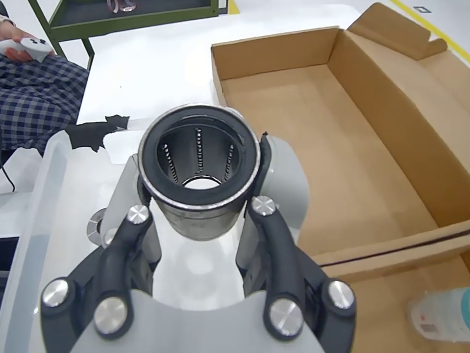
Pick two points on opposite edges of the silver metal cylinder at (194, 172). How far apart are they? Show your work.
True size ≈ 5.4 cm
Edge pixels: (155, 201), (253, 132)
Size in pixels = √((253 - 155)² + (201 - 132)²) = 120 px
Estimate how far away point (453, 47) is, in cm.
146.2
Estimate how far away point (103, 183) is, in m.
0.31
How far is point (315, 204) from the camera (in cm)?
27.0
